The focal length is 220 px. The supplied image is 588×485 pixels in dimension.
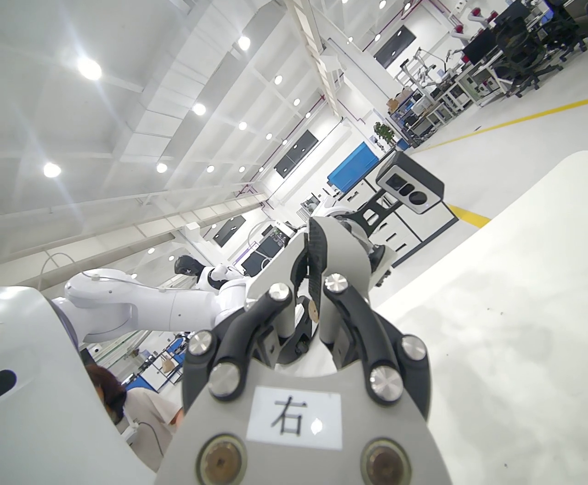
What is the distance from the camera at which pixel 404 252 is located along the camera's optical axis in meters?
2.124

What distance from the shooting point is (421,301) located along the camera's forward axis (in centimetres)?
46.5

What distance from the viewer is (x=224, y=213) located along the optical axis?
664.0cm

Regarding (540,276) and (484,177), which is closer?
(540,276)

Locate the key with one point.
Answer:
[314, 311]

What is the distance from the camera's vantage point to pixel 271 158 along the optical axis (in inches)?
265.08

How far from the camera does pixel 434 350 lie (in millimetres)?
351

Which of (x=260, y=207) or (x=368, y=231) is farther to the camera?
(x=260, y=207)

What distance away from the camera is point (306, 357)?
6.734 feet

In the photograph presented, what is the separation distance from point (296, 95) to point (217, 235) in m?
4.783

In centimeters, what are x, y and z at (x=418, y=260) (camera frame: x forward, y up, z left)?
(199.3, -28.3, -108.8)

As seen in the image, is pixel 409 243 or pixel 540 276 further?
pixel 409 243

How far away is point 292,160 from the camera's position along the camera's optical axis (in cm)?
662.4

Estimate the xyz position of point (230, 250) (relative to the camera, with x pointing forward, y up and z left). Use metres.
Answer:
(6.796, -0.631, 2.142)

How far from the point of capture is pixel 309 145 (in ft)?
21.318

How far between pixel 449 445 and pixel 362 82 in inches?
254.66

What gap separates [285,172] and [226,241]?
2.825 meters

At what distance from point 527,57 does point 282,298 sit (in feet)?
16.249
